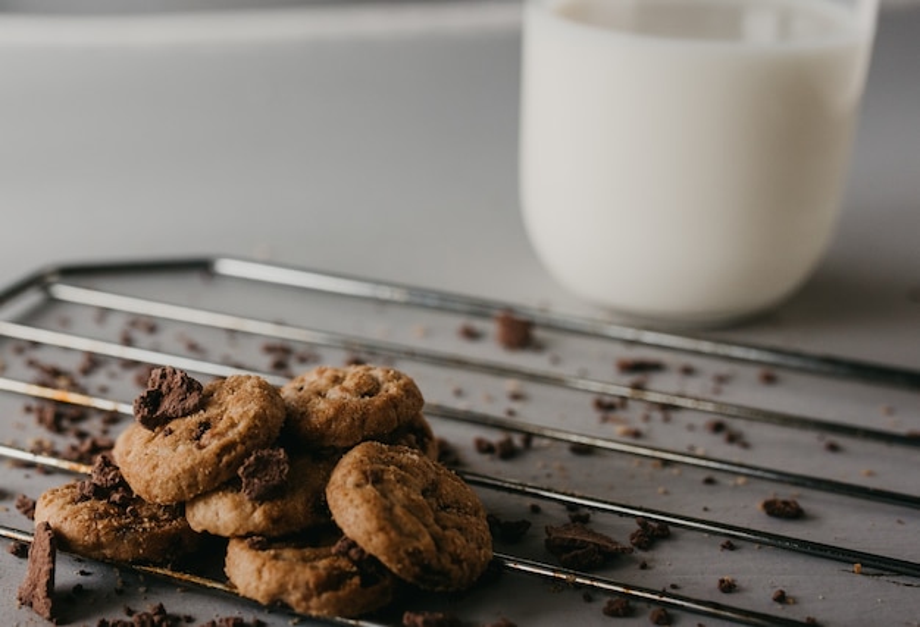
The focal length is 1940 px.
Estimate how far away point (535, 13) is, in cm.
50.6
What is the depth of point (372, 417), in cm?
39.9
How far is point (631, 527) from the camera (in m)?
0.420
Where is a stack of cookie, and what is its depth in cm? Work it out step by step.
Position in the image: (282, 489)
Endpoints: (44, 494), (481, 507)
Apparent span = sqrt((481 - 44)^2 + (507 - 494)^2) = 437 px
True span: about 8.8 cm
Distance from the camera = focal length * true span / apparent span = 1940 * 8.8 / 437 = 39.1 cm
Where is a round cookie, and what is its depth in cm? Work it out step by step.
Position in the image: (307, 577)
Endpoints: (225, 563), (394, 593)
Apparent span = sqrt((394 - 225)^2 + (593 - 563)^2) = 172 px
True span: about 3.4 cm
Distance from the camera = focal length * true span / apparent span = 1940 * 3.4 / 172 = 38.3 cm
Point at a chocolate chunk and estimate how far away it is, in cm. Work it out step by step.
Position in the image: (40, 573)
Endpoints: (37, 613), (44, 523)
Apparent span = sqrt((44 - 37)^2 + (613 - 523)^2) = 90 px
True span: about 1.8 cm
Distance from the camera = focal length * true span / apparent span = 1940 * 1.8 / 90 = 38.8 cm
